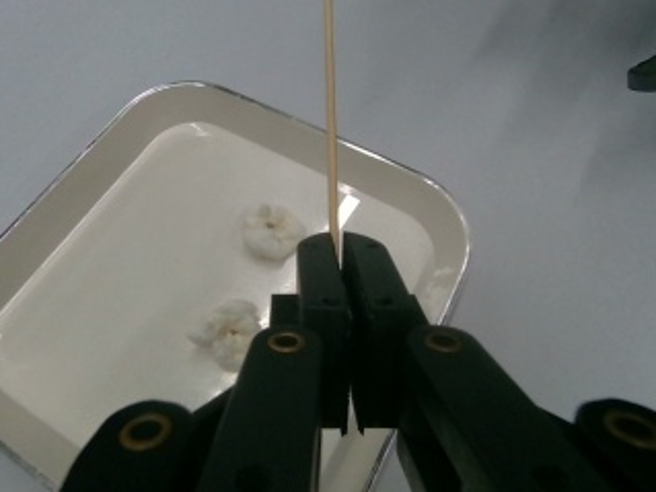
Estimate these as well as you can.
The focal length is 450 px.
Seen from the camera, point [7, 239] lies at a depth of 6.0 inches.
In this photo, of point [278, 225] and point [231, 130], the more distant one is point [231, 130].
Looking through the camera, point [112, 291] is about 6.4 inches away.
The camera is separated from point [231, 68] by 8.7 inches.
